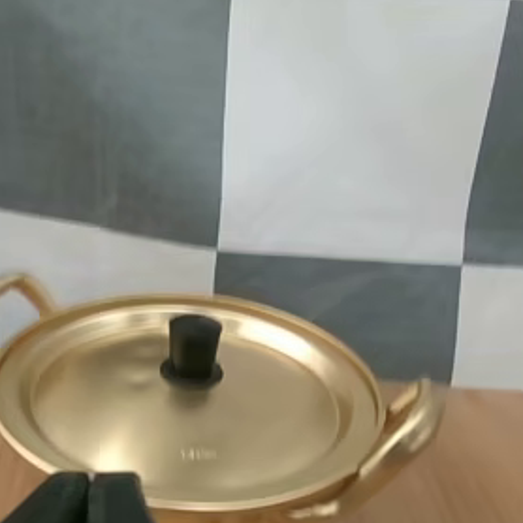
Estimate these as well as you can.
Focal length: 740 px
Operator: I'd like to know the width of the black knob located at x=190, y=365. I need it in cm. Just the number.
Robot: 2.0
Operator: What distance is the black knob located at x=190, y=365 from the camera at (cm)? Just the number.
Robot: 30.8
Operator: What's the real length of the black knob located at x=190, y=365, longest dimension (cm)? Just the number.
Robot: 3.0
